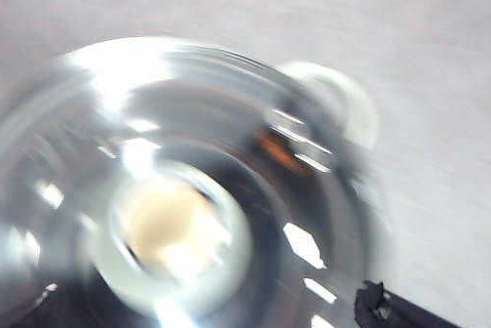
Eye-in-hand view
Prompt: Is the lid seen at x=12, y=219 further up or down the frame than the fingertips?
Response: up

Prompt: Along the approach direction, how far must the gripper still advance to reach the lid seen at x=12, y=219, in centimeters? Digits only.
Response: 12.7

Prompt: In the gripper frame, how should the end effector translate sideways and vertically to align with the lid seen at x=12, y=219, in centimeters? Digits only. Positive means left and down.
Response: (+11.8, +2.5)

